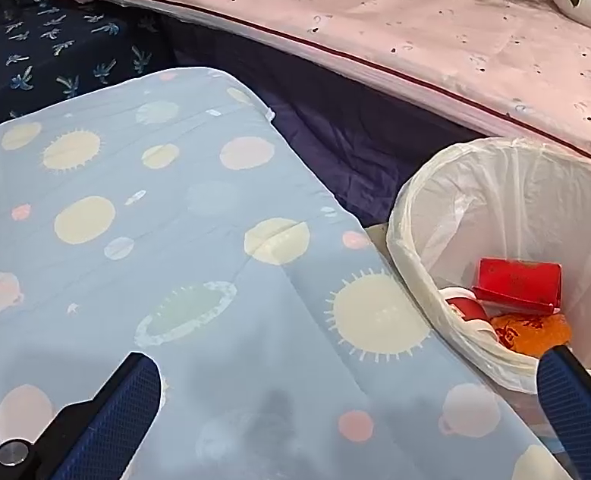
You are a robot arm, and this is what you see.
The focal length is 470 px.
### camera to the blue planet-print cloth @ column 55, row 270 distance pls
Answer in centimetres. Roughly is fine. Number only.
32

### what depth is point column 313, row 382 at
Answer in centimetres. Roughly is fine. Number only.
26

### How much is the distance from point column 155, row 7 to the blue planet-print cloth @ column 55, row 270 (centimetres)? Roughly is fine. Number only.
50

### If you stretched a string from point column 564, row 191 straight to point column 204, row 246, how long would it be (centimetres)? Roughly is fine. Number only.
33

### What depth does the camera see point column 250, row 113 at (centimetres)? Roughly is fine. Number only.
45

### I want to know how far point column 500, row 191 is from the camera. Answer in centimetres. Roughly is fine. Number only.
42

### I'd like to know the distance between point column 250, row 113 and point column 313, row 382. Answer in centimetres. Roughly is fine. Number only.
29

### Are the camera and point column 155, row 7 separated by more than 30 centimetres? True or false?
true

